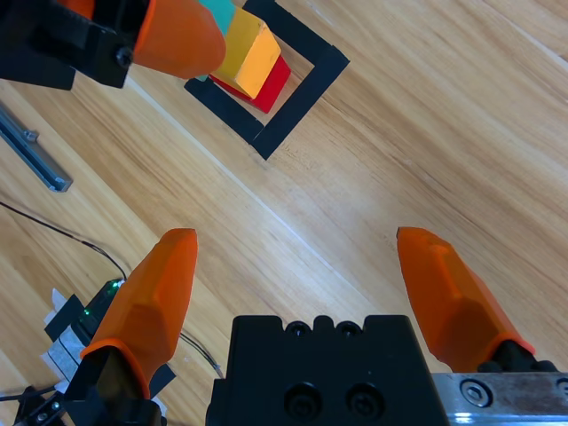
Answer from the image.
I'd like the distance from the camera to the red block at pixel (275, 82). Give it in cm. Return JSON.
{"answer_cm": 26.2}
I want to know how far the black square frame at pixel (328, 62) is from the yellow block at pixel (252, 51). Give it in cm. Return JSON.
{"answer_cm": 8.8}
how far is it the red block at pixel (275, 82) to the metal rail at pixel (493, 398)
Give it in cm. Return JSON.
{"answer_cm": 24.3}
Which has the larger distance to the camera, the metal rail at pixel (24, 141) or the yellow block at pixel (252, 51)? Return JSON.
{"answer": "metal rail"}
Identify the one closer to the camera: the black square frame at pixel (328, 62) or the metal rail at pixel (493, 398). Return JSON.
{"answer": "metal rail"}
